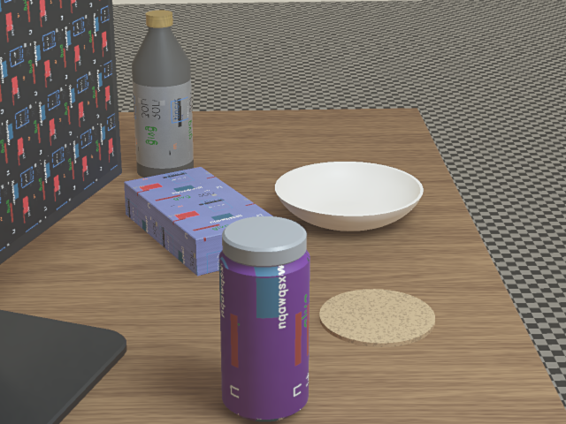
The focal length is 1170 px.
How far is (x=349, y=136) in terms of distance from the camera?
1.49 m

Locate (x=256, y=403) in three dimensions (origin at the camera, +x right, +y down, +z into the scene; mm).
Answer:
(-20, 143, 872)

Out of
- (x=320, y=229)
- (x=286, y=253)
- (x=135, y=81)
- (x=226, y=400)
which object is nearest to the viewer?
(x=286, y=253)

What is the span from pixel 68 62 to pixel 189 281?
9.70 inches

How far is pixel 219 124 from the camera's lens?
5.031 ft

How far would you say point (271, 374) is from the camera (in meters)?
0.86

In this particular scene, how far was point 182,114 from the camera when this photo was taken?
4.357 feet

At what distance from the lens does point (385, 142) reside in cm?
146.9

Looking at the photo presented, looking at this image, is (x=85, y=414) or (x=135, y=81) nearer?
(x=85, y=414)

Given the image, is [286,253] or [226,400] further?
[226,400]

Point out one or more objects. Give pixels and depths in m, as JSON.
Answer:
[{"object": "box", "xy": [187, 214], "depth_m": 1.157}, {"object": "bowl", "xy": [348, 194], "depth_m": 1.290}, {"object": "coaster", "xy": [377, 318], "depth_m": 1.030}, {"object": "bottle", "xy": [162, 100], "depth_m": 1.310}]

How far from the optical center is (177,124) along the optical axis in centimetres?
132.7

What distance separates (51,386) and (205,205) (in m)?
0.32

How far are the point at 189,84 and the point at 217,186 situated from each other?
0.535 feet

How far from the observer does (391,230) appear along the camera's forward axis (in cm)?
121.8

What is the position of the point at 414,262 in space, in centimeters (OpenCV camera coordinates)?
(12.8, 5.0, 114.5)

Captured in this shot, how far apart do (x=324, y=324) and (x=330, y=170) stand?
31.8 cm

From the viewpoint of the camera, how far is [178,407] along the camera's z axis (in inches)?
35.52
